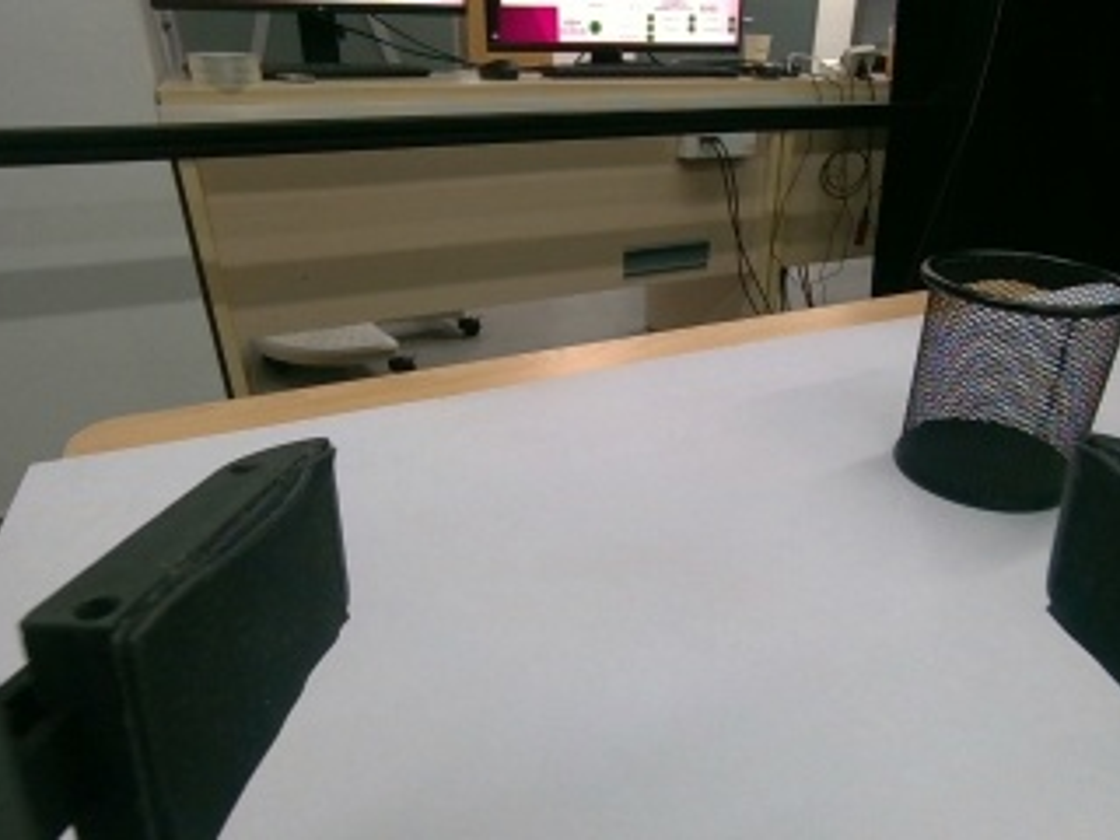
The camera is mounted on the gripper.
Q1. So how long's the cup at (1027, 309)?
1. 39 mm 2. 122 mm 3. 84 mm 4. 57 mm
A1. 2. 122 mm

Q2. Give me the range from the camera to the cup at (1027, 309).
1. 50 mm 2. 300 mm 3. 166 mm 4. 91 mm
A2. 2. 300 mm

